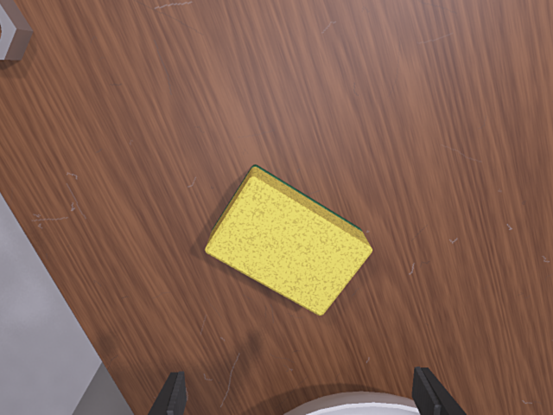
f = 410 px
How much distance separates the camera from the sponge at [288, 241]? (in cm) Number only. 24.2
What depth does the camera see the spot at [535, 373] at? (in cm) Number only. 31.7
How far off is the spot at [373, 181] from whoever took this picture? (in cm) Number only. 26.7
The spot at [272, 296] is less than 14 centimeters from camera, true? no
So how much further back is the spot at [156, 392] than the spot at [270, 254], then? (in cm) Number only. 7.4
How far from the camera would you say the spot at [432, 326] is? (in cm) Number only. 30.3
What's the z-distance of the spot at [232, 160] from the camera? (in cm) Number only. 26.1
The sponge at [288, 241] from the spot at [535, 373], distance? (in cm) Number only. 23.0
